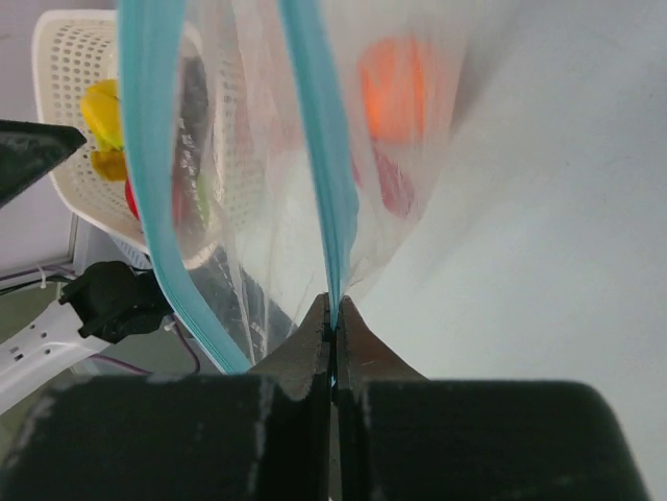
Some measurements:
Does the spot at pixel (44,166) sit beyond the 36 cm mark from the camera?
no
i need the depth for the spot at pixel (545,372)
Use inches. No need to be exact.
13 in
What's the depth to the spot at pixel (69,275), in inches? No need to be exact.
30 in
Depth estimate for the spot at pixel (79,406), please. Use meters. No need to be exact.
0.03 m
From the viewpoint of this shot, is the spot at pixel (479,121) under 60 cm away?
yes
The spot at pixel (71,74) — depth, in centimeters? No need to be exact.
53 cm
